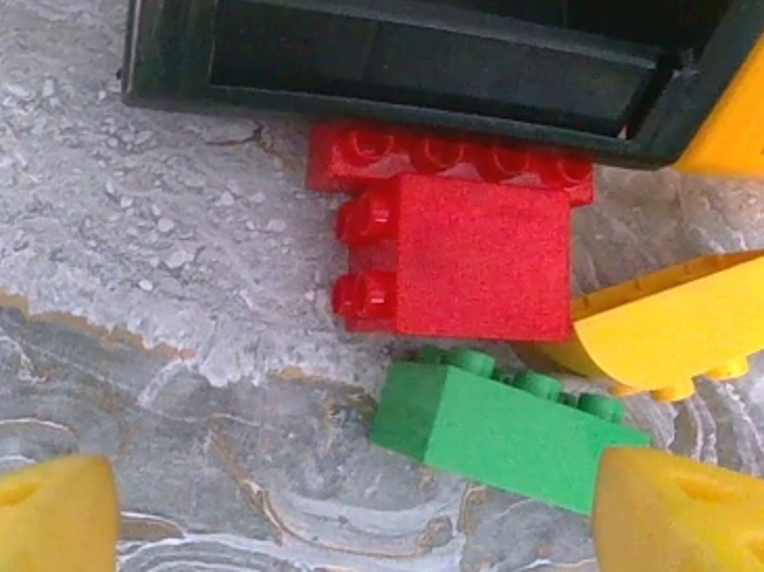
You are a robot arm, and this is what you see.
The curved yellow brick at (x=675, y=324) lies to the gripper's right.
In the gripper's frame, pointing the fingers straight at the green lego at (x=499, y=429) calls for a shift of 29 millimetres to the right and 39 millimetres down.
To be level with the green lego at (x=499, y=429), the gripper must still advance 55 millimetres.
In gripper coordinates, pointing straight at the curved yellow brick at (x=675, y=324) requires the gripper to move down.
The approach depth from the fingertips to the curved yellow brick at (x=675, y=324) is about 77 millimetres.
